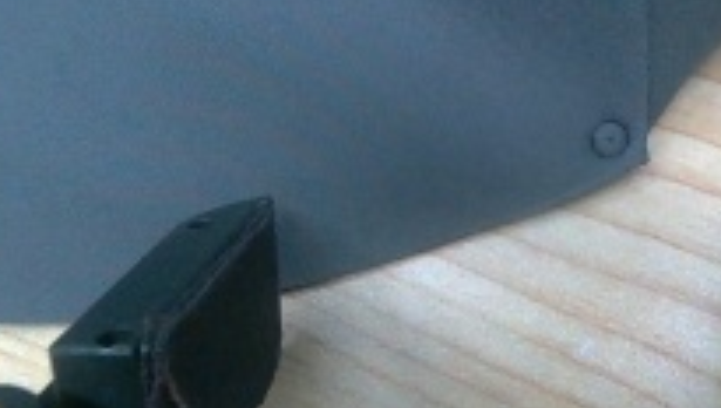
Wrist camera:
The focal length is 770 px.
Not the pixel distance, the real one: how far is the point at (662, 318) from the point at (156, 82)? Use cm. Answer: 7.9
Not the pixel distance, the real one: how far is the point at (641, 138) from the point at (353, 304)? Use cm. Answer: 5.0
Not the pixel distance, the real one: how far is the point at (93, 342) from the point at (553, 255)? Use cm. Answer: 6.8
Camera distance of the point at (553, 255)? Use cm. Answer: 11.2
